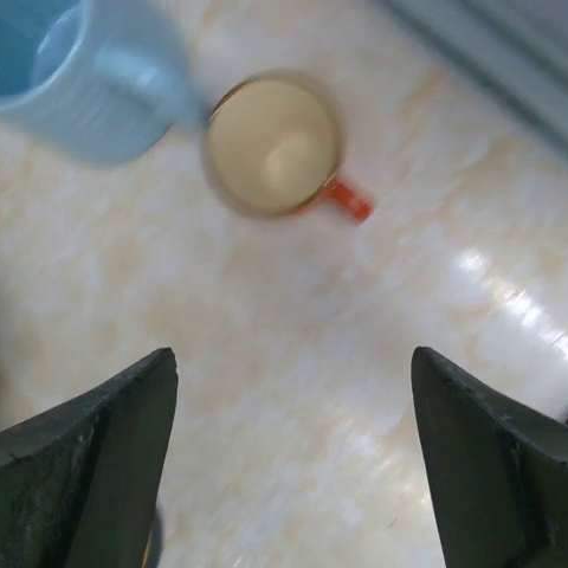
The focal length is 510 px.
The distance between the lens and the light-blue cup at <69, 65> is 21.8 centimeters.
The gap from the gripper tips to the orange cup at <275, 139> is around 12.2 centimeters.
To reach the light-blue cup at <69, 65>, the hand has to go left.
